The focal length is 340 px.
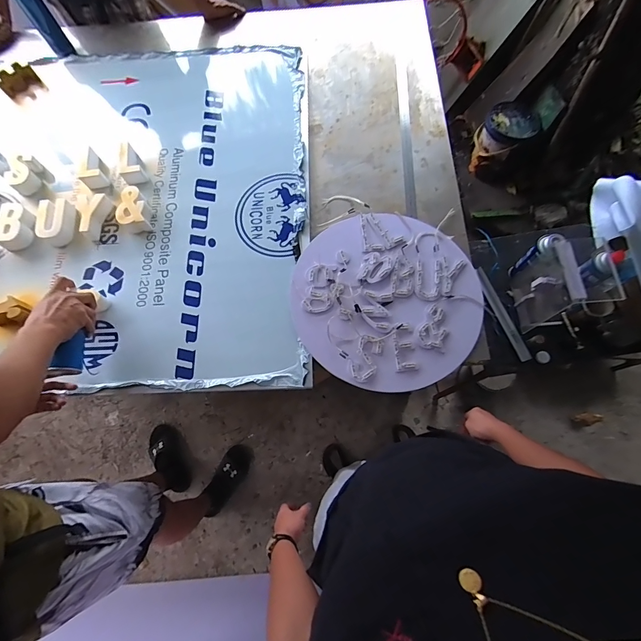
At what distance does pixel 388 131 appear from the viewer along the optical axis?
1.048 metres

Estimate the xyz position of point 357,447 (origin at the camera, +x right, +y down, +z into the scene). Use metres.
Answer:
(0.163, 0.555, 1.456)

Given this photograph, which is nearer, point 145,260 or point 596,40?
point 145,260

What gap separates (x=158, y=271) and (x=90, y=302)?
17.2cm

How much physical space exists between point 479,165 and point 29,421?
8.105ft

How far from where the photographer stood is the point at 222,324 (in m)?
0.814

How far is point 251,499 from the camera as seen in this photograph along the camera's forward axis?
1.400m

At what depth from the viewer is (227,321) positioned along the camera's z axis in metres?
0.816

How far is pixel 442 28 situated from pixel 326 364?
6.516 feet

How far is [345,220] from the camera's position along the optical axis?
2.956 ft

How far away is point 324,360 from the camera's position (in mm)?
754

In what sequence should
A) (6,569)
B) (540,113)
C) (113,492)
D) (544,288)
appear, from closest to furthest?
(6,569), (113,492), (544,288), (540,113)

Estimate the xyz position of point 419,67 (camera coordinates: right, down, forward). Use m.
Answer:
(0.316, -0.803, 1.131)

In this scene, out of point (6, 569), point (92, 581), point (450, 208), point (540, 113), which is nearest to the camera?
point (6, 569)

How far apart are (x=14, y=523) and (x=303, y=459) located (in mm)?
993

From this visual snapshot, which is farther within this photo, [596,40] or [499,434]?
[596,40]

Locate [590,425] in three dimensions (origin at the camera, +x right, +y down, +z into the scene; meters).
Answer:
(1.138, 0.447, 1.390)

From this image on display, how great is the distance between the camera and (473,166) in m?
1.851

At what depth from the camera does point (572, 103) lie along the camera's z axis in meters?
1.638

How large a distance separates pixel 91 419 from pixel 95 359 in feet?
3.218

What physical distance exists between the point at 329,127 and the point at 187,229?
52.6 cm

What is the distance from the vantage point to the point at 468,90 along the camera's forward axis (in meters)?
2.007

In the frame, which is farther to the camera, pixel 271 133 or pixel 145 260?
pixel 271 133
